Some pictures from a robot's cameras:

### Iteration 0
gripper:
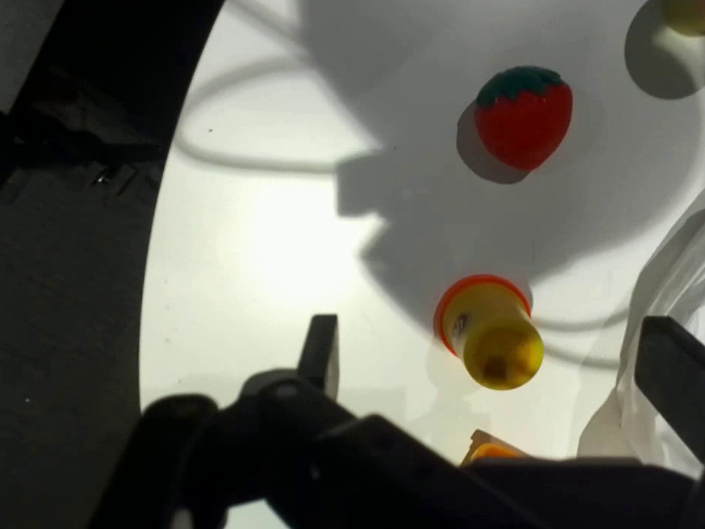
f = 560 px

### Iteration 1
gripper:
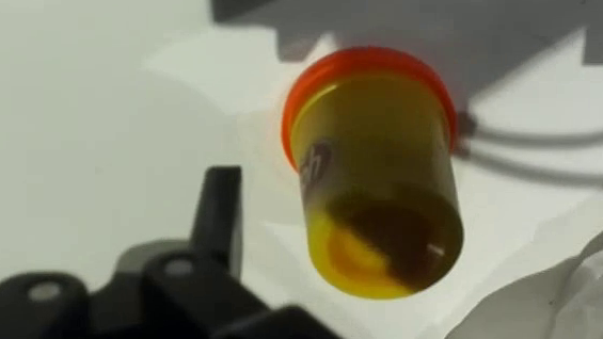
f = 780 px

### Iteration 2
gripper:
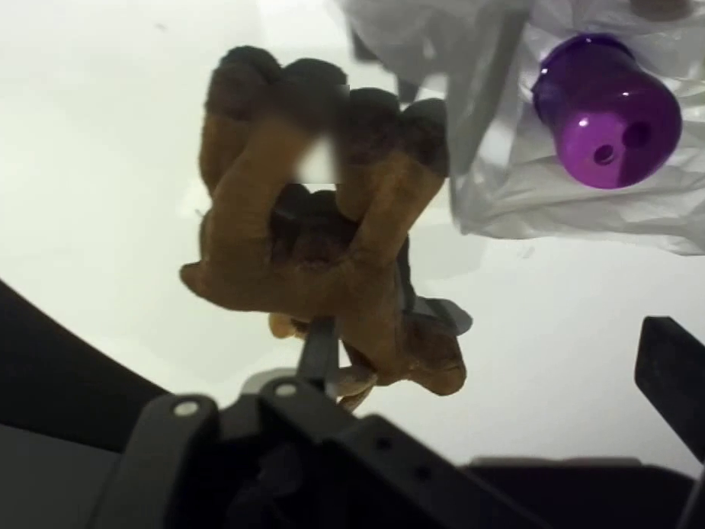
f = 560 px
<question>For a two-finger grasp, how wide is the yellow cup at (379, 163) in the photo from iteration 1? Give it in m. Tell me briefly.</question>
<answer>About 0.037 meters.</answer>
